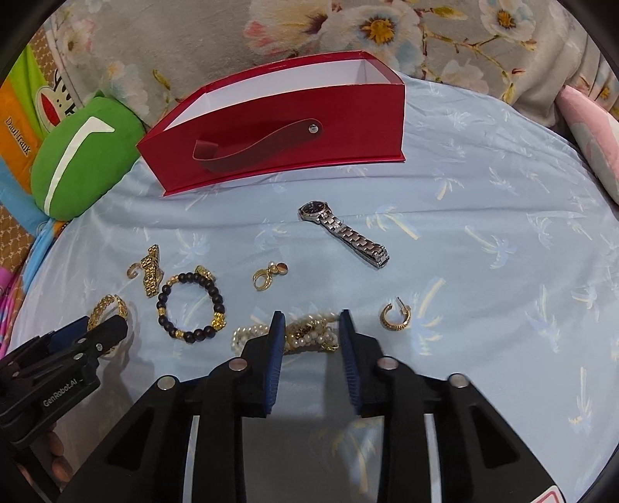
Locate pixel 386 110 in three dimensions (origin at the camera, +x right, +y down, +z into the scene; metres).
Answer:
(0.074, -0.148, 0.195)

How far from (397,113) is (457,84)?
387 millimetres

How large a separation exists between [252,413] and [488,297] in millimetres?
157

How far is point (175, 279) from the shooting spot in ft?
0.586

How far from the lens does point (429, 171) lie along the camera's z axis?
0.228 meters

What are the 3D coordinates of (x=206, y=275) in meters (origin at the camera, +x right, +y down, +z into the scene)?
(-0.081, 0.012, 0.175)

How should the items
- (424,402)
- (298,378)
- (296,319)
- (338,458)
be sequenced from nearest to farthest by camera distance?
(424,402) < (338,458) < (298,378) < (296,319)

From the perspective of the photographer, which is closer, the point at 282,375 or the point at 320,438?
the point at 320,438

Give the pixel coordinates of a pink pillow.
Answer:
(592, 131)

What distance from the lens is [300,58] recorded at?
0.317m

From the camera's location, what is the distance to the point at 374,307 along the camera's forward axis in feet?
0.470

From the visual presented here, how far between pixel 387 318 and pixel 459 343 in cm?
4.8

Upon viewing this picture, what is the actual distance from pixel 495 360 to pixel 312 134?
0.251 metres

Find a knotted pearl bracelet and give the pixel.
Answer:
[310,332]

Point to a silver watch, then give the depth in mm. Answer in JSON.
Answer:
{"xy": [348, 234], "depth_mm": 178}

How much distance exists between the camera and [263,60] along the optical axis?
36.0cm

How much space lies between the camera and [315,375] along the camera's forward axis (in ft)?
0.397

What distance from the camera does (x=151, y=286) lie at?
17.7cm

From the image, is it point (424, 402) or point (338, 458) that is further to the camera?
point (338, 458)

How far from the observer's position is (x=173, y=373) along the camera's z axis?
0.424 feet
